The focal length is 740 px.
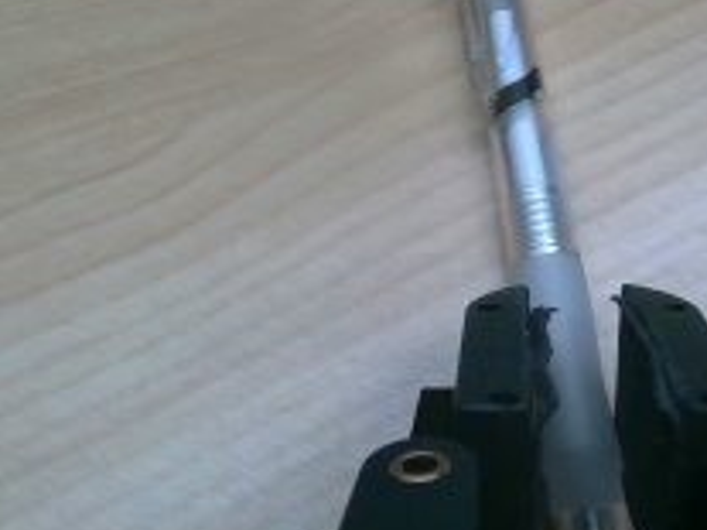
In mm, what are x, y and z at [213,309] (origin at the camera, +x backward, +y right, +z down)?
(-129, -22, 7)

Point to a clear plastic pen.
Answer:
(514, 117)

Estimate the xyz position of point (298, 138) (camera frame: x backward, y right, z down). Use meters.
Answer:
(-0.147, -0.009, -0.024)

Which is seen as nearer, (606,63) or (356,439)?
(356,439)

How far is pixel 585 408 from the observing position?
0.297ft

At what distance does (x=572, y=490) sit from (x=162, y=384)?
0.221 feet

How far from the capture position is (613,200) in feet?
0.421

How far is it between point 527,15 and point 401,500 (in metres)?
0.114

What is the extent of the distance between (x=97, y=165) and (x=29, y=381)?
0.142 feet

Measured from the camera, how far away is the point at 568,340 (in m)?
0.095

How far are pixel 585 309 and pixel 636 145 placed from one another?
5.1 cm

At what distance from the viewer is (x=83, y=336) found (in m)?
0.130

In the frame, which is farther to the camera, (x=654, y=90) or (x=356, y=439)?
(x=654, y=90)

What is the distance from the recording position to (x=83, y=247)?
0.140 metres

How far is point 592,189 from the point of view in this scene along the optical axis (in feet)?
0.427

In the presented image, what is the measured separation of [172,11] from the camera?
0.171 meters

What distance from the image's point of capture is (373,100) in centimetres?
14.9

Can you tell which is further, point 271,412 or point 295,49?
point 295,49
